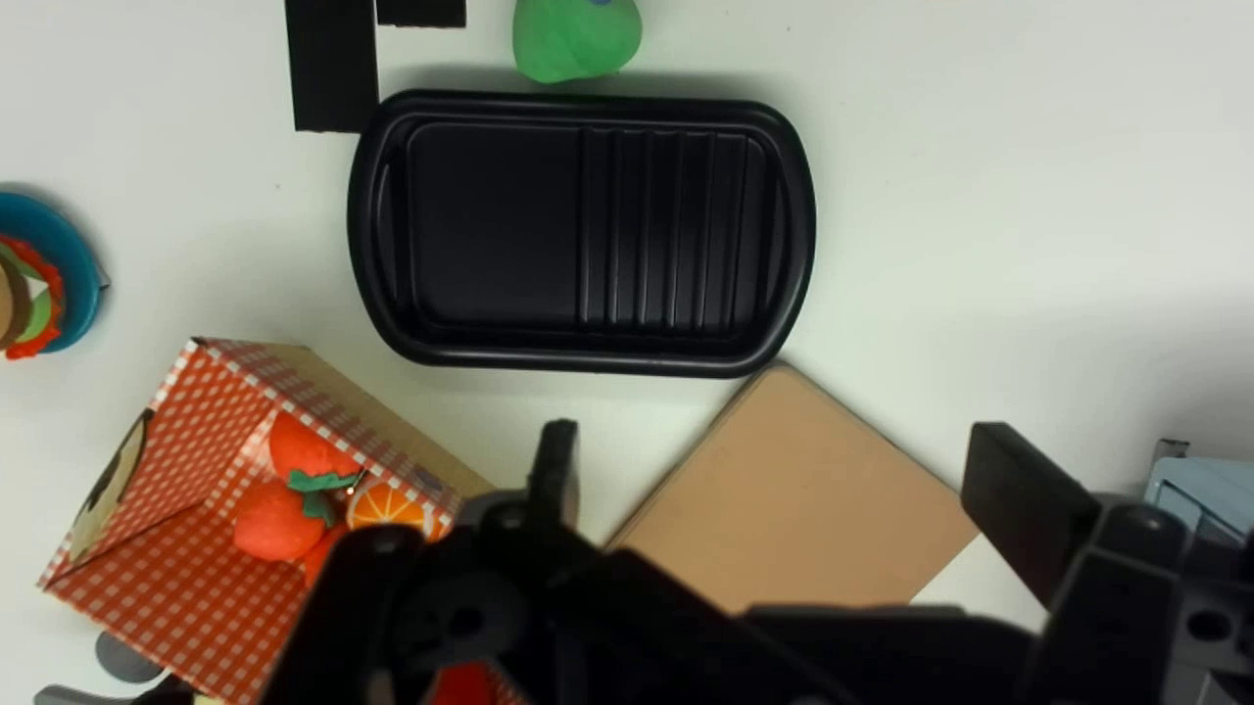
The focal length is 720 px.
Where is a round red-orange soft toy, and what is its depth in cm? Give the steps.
Position in the image: (276, 532)
Opposite edges: (238, 505), (316, 544)
Span in pixels = √((316 − 238)² + (544 − 505)²) = 87 px
Actual span ≈ 5.0 cm
Depth = focal length × actual span ÷ span in pixels = 720 × 5.0 ÷ 87 = 41.4 cm
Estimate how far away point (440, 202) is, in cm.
41.9
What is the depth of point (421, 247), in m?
0.43
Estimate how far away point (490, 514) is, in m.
0.11
